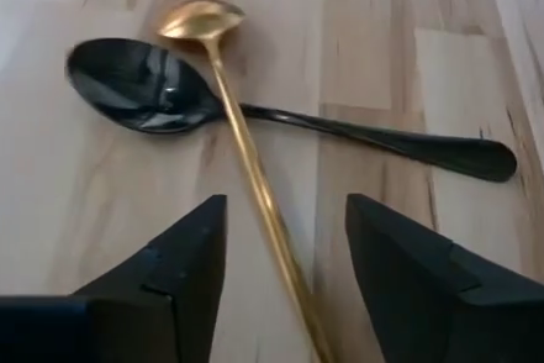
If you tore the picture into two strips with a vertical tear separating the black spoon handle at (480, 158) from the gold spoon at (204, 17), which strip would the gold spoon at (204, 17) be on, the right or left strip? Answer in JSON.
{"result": "left"}
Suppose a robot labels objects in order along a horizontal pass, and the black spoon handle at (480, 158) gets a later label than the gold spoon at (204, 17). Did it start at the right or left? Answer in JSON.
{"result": "left"}
